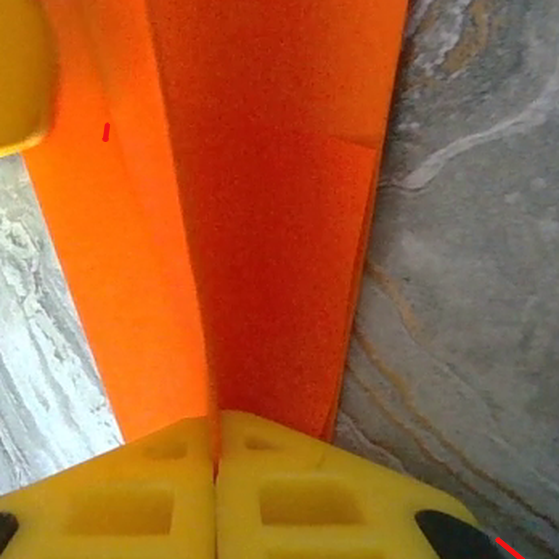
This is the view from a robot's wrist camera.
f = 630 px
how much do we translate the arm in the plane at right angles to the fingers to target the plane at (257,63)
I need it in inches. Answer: 0.2 inches to the right / 2.1 inches up
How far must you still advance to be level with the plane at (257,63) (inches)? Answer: 0.7 inches
